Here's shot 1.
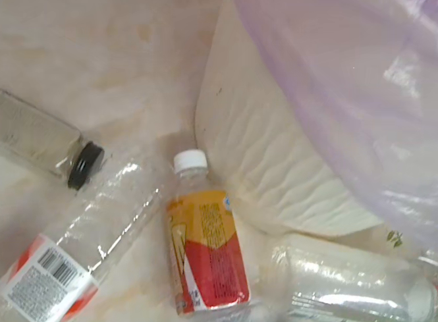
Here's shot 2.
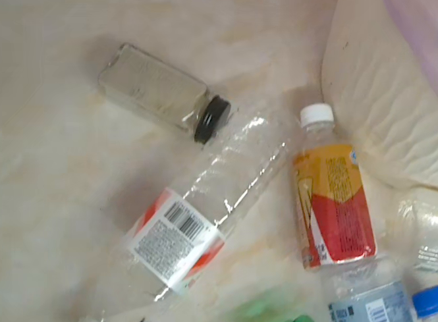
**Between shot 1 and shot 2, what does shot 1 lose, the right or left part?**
Left.

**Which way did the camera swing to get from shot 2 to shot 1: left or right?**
Right.

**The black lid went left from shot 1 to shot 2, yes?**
No.

